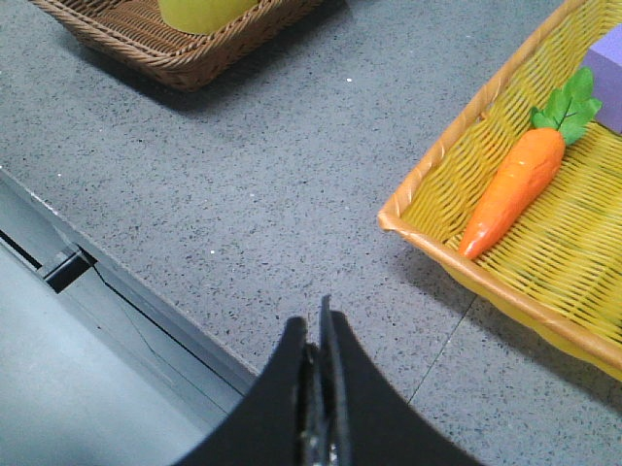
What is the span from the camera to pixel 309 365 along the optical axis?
9.3cm

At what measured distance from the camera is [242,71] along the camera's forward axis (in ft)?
1.649

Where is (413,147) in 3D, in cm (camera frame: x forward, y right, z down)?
(43.4, 9.6, -6.8)

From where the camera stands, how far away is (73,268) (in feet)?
2.038

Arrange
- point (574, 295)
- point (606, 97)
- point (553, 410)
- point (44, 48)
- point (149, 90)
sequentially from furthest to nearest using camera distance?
point (44, 48) → point (149, 90) → point (606, 97) → point (574, 295) → point (553, 410)

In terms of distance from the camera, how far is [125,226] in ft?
1.254

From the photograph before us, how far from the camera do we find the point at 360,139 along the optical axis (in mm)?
441

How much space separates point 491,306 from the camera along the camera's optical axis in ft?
1.105

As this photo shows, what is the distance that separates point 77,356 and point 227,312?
3.307 ft

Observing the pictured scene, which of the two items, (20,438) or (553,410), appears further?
(20,438)

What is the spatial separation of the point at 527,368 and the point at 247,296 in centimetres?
19.2

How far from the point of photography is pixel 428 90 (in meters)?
0.482

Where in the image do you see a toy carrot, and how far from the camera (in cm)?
(511,189), 35.2 cm

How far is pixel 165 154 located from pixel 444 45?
0.325 meters

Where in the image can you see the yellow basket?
[428, 218]

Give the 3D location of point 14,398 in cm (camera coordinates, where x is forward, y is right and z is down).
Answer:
(110.9, -67.6, 40.7)

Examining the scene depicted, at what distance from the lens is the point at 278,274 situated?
35.4 centimetres

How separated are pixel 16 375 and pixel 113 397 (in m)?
0.252

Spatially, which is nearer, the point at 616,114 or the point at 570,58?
the point at 616,114
